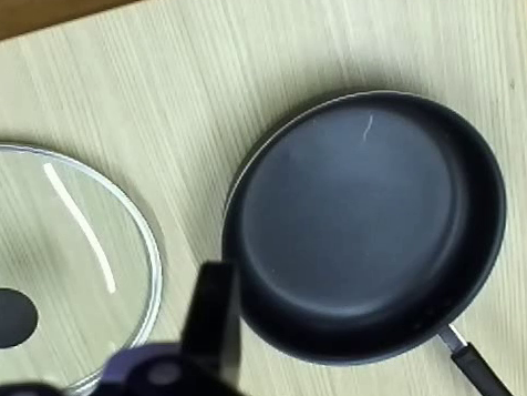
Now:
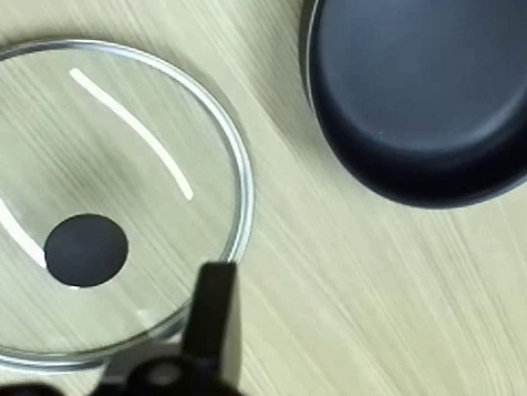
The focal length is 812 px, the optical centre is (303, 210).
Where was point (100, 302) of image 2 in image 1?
[4, 362]
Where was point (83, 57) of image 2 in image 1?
[50, 163]
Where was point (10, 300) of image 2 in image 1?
out of view
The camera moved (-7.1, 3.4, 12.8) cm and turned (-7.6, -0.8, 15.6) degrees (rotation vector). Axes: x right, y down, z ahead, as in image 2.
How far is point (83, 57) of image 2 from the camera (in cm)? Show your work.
Match in image 1: (50, 163)
Lens distortion: small
With the camera's turn undone = (50, 163) rotated by (7.6, 0.8, -15.6) degrees = (42, 125)
Parallax in y = 125 - 57 = 68 px
Pixels from centre = 125 - 210 = -85 px
Depth = (focal length * move down - pixels from centre * move ahead) / parallax = (812 * 3.4 - (-85) * 12.8) / 68 = (2760.8 - (-1088)) / 68 = 3848.8 / 68 = 56.6 cm
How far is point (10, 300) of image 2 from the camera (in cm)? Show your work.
Match in image 1: out of view, so can't triangulate
Estimated depth: about 63.3 cm
